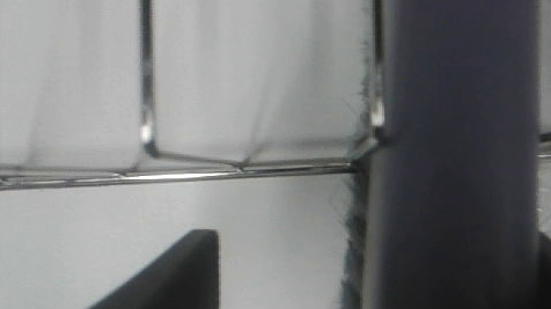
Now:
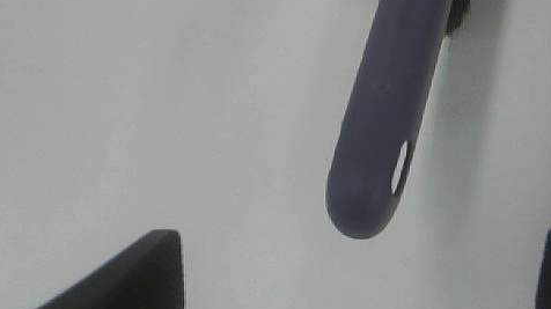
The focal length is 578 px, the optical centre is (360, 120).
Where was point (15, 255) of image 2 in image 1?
out of view
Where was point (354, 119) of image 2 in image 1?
out of view
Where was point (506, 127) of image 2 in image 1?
out of view
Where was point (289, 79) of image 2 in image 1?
out of view
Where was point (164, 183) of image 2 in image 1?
out of view
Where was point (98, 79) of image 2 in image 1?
out of view
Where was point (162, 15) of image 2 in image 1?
out of view
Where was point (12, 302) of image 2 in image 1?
out of view
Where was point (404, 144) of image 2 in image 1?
out of view
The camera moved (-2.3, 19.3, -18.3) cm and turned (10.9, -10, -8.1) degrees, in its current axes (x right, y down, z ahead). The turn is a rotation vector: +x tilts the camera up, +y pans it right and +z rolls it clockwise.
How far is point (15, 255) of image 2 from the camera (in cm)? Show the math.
Match in image 1: out of view, so can't triangulate
Depth ≈ 35.2 cm
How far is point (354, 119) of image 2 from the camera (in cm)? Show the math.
Match in image 1: out of view, so can't triangulate
Depth ≈ 20.9 cm
